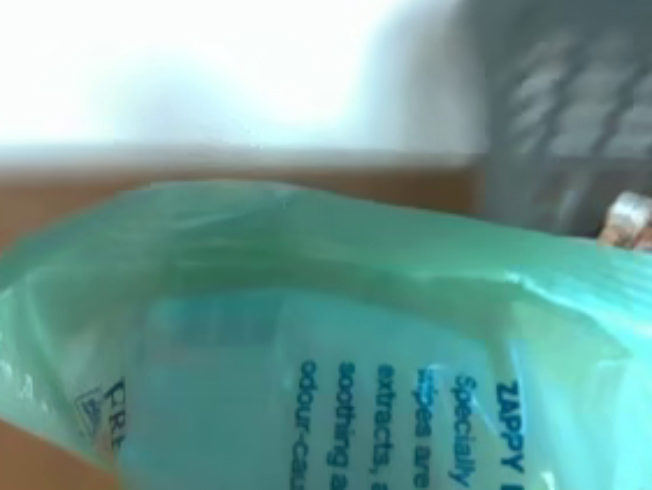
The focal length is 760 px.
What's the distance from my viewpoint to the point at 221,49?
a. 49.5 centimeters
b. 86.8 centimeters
a. 49.5 centimeters
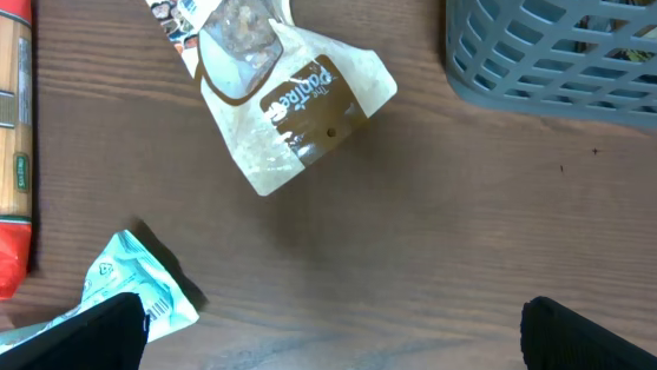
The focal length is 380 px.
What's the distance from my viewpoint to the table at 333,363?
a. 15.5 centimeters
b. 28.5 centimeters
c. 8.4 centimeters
b. 28.5 centimeters
